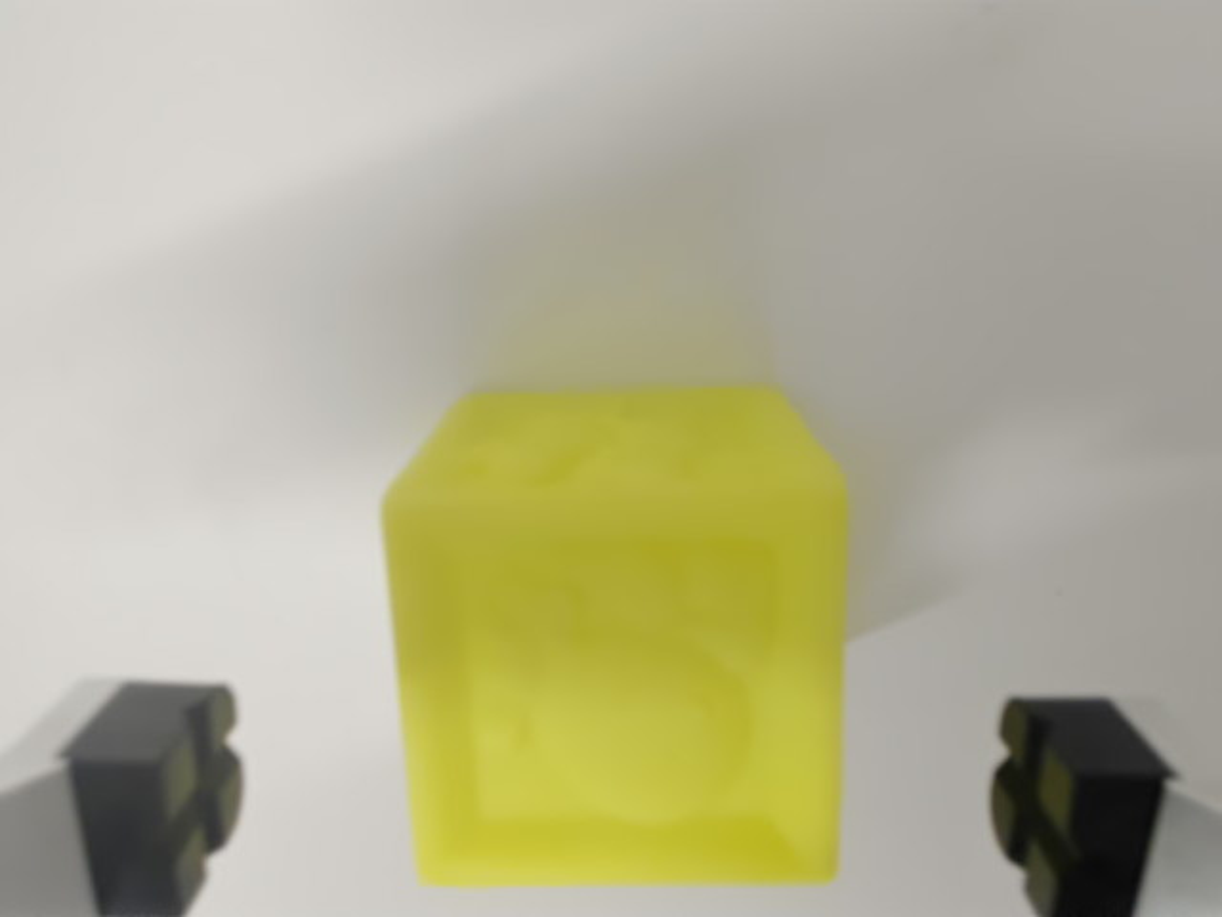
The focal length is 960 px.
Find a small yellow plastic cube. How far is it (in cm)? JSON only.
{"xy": [617, 562], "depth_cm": 11.6}
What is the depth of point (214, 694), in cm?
10.2
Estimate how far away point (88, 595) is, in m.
0.17
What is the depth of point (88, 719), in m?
0.09
